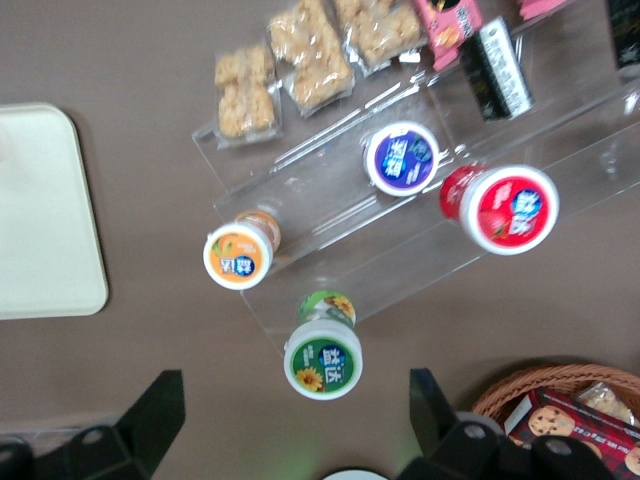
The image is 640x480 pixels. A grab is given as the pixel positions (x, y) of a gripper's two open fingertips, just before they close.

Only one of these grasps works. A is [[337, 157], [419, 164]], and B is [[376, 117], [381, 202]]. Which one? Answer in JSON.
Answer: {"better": "B", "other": "finger_hits_object"}

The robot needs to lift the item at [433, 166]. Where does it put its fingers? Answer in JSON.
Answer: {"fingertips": [[356, 186], [423, 115]]}

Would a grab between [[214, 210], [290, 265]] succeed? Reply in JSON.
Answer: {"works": true}

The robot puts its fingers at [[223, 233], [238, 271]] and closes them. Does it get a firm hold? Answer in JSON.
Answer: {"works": false, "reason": "too_narrow"}

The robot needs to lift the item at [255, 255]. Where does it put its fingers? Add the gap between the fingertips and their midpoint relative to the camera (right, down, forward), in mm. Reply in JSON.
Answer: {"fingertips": [[212, 217], [277, 278]], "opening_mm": 78, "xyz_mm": [-70, 7, 340]}

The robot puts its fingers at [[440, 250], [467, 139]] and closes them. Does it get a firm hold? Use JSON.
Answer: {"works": false, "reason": "slips"}

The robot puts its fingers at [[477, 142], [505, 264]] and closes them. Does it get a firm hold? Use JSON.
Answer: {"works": true}

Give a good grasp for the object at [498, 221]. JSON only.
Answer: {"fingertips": [[471, 256], [517, 150]]}

